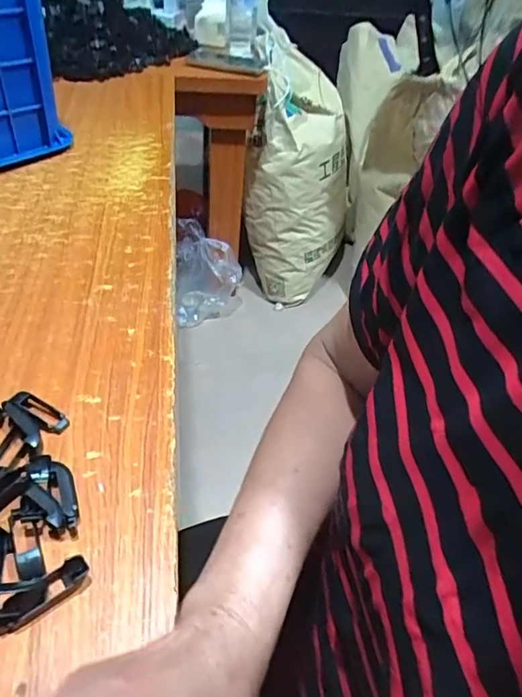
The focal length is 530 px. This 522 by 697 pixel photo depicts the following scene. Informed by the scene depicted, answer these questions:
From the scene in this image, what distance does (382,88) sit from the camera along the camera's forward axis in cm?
148.3

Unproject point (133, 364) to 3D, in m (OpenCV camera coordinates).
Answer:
(-0.114, 0.015, 0.473)

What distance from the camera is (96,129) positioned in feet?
2.687

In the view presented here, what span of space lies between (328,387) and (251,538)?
0.122 meters

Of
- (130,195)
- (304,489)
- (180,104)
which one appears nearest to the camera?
(304,489)

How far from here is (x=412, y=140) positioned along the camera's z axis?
1.198 m

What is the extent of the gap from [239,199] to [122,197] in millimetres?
650

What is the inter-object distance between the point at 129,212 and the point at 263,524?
474 mm

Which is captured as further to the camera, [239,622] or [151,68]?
[151,68]

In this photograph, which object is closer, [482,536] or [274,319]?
[482,536]

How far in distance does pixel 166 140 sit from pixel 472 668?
2.614 feet

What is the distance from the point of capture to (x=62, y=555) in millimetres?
350

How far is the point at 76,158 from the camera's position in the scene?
74.9 centimetres

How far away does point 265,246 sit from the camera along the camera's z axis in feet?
4.517

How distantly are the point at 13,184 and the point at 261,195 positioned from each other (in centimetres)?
71.8

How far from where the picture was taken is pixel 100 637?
1.031 feet

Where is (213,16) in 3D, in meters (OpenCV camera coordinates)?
(-0.106, -0.736, 1.166)

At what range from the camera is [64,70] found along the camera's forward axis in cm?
102.1

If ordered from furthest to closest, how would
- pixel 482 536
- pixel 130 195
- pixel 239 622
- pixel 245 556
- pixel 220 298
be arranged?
pixel 220 298, pixel 130 195, pixel 245 556, pixel 239 622, pixel 482 536

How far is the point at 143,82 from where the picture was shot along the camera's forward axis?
0.995 m

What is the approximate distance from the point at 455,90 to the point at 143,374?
0.951m

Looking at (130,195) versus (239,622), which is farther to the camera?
(130,195)

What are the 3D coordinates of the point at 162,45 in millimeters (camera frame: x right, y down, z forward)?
(-203, -625, 1084)
